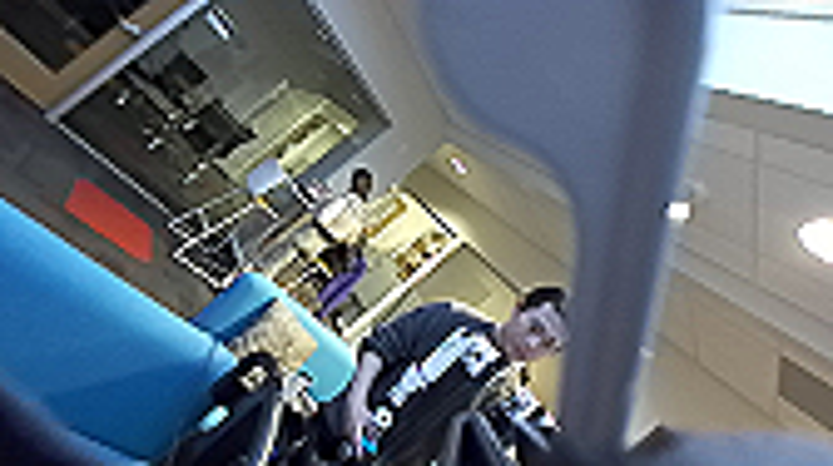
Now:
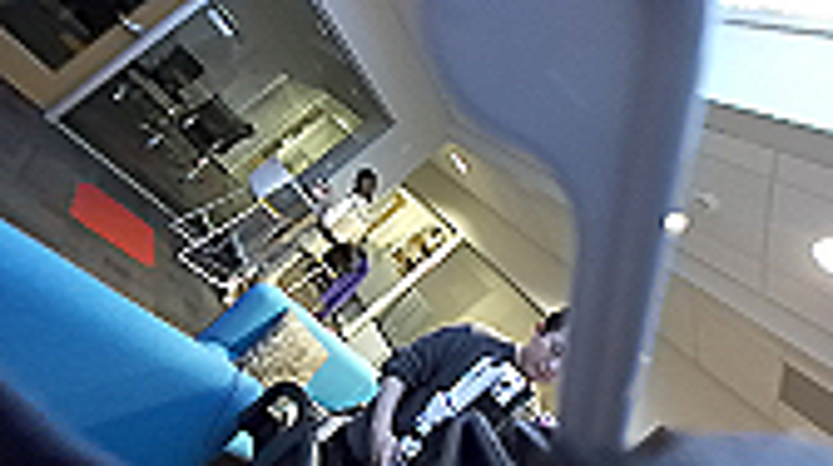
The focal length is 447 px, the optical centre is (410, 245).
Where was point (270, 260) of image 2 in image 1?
[265, 259]
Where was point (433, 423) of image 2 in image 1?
[408, 393]
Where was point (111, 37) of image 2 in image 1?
[111, 37]
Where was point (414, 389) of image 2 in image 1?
[390, 365]
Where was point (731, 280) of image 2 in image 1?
[724, 271]
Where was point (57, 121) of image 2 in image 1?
[56, 121]
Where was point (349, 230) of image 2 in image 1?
[345, 229]
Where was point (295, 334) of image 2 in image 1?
[285, 324]
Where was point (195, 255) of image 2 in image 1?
[195, 255]
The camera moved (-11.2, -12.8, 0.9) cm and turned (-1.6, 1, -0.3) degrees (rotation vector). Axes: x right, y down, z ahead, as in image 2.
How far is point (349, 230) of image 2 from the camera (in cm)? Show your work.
Match in image 1: (345, 229)
Lens distortion: small
With the camera's turn undone = (345, 229) rotated by (1.6, -1, 0.3) degrees = (337, 216)
Shift in y = 216 − 230 = -14 px
Pixels from centre = 216 − 245 = -29 px
Depth = (focal length × move down − pixels from centre × move ahead) / shift = (447 × (-12.8) − (-29) × 0.9) / (-14) = (-5721.6 − (-26.1)) / (-14) = -5695.5 / (-14) = 406.8 cm
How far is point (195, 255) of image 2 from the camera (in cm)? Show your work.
Match in image 1: (195, 255)
Lens distortion: small
With the camera's turn undone = (195, 255) rotated by (1.6, -1, 0.3) degrees = (185, 241)
Shift in y = 241 − 255 = -14 px
Pixels from centre = 241 − 245 = -4 px
Depth = (focal length × move down − pixels from centre × move ahead) / shift = (447 × (-12.8) − (-4) × 0.9) / (-14) = (-5721.6 − (-3.6)) / (-14) = -5718 / (-14) = 408.4 cm
